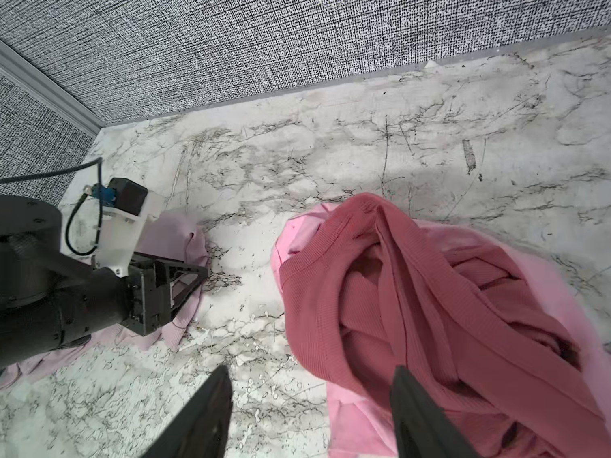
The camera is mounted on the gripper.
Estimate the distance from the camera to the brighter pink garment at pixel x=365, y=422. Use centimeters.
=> 22.6
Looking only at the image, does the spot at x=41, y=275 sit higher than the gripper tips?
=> Yes.
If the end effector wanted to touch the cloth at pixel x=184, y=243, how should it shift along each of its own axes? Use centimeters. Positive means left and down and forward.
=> (18.5, 11.4, 28.8)
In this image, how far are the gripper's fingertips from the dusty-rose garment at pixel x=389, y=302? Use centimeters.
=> 9.9
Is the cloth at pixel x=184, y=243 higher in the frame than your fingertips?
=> Yes.
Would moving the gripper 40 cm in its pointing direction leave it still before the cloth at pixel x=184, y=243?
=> No.
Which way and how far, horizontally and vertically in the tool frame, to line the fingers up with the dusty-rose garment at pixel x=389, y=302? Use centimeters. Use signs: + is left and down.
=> (-5.2, 3.5)
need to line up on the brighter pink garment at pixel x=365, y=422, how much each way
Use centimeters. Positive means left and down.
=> (-4.6, 15.1)
